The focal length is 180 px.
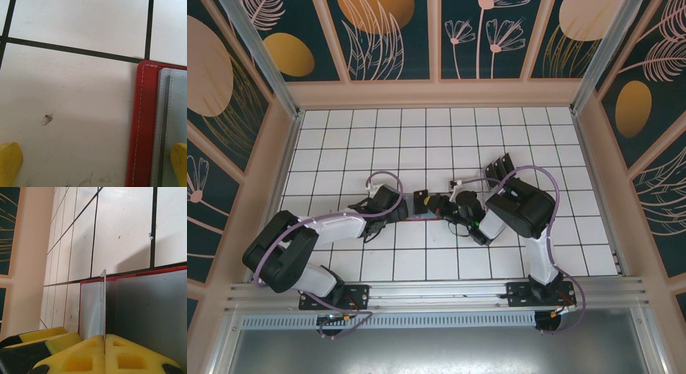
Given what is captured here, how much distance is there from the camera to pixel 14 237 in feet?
2.02

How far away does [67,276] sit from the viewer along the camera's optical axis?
296mm

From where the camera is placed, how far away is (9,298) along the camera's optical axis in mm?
600

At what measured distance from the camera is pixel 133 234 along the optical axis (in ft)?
0.42

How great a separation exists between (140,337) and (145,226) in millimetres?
69

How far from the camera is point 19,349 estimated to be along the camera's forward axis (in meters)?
0.13

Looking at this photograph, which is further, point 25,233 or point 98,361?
point 25,233

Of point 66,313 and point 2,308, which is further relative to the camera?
point 2,308

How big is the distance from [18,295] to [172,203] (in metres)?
0.60

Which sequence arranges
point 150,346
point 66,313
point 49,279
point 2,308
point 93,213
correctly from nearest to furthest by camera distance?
point 150,346, point 93,213, point 66,313, point 49,279, point 2,308

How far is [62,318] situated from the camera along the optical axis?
0.29 metres

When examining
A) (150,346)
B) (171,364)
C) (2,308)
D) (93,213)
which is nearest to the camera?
(171,364)

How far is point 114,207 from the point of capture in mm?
162

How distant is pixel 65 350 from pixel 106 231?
0.406 feet

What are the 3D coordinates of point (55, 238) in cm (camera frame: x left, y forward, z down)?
(9.8, 47.1, -10.8)

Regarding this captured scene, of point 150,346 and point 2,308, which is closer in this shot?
point 150,346

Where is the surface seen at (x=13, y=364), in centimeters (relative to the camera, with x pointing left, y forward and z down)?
(5.6, 12.9, 5.9)

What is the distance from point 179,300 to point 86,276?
0.15 m

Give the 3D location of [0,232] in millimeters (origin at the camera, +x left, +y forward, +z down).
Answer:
(303, 603, -159)

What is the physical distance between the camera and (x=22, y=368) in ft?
0.43

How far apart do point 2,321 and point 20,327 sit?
59 mm

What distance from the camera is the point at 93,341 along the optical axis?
83 millimetres
